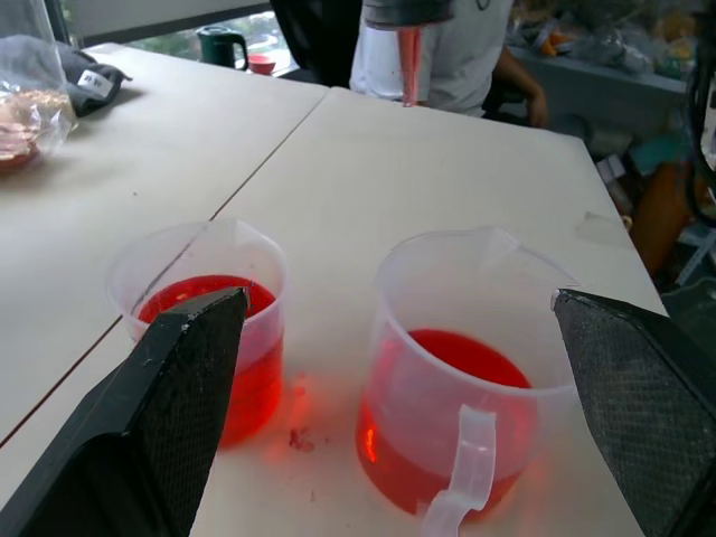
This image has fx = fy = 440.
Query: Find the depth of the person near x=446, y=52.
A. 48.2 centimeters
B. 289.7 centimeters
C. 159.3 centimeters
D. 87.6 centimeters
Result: D
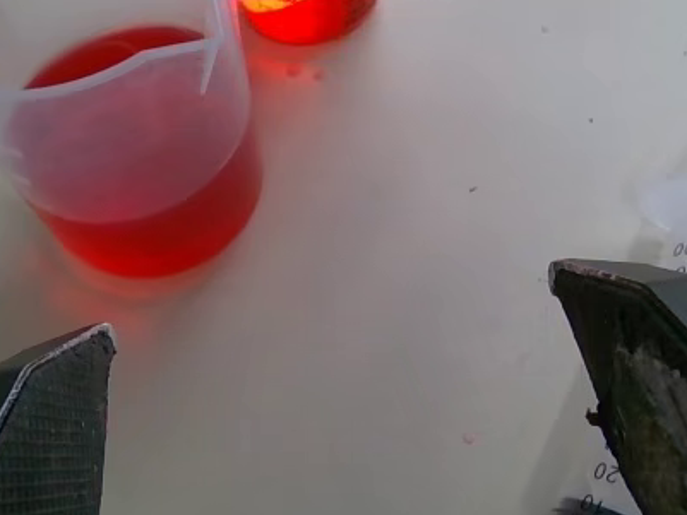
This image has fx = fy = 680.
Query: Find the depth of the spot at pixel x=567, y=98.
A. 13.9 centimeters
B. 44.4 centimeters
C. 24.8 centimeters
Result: C
